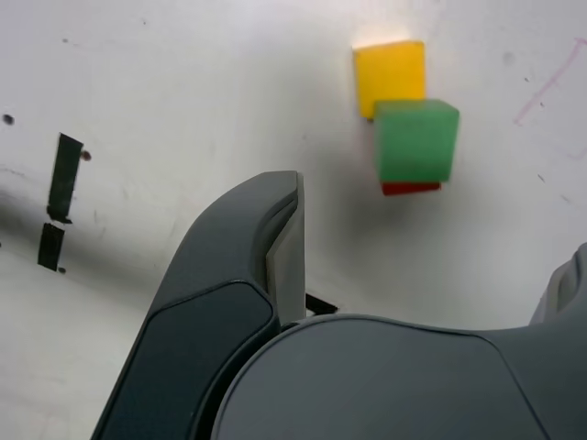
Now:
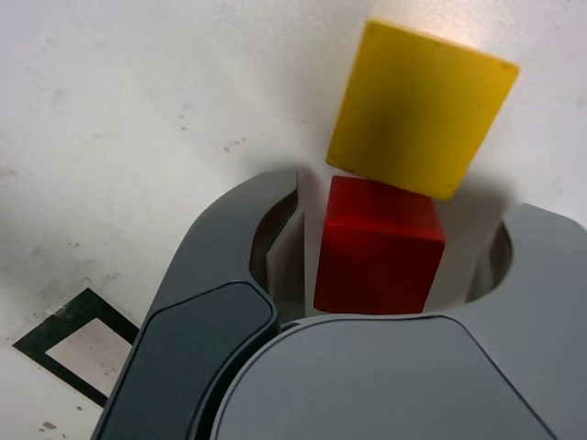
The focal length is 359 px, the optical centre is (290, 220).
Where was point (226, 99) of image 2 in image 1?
[297, 111]
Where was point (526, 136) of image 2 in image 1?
[448, 60]
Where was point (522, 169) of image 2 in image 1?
[456, 76]
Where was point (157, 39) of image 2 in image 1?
[256, 97]
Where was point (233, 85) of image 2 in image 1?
[299, 102]
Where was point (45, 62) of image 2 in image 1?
[204, 134]
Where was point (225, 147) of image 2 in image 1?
[304, 135]
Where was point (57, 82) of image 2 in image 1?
[212, 141]
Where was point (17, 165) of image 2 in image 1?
[197, 198]
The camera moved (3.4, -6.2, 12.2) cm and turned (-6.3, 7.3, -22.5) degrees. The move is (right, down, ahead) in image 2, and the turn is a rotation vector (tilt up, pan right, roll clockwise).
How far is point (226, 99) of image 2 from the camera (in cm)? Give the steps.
Same point in image 1: (297, 111)
Lens distortion: small
Corrected for the turn = (297, 111) rotated by (6.3, -7.3, 22.5) degrees = (302, 70)
Shift in x = 302 - 226 = 76 px
Pixels from centre = 302 - 290 = 12 px
Depth = (focal length * move right - pixels from centre * move ahead) / shift = (359 * 3.4 - 12 * 12.2) / 76 = (1220.6 - 146.4) / 76 = 1074.2 / 76 = 14.1 cm
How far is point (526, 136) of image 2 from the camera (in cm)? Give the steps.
Same point in image 1: (448, 60)
Lens distortion: small
Corrected for the turn = (448, 60) rotated by (6.3, -7.3, 22.5) degrees = (458, 87)
Shift in x = 458 - 526 = -68 px
Pixels from centre = 458 - 290 = 168 px
Depth = (focal length * move right - pixels from centre * move ahead) / shift = (359 * 3.4 - 168 * 12.2) / (-68) = (1220.6 - 2049.6) / (-68) = -829 / (-68) = 12.2 cm
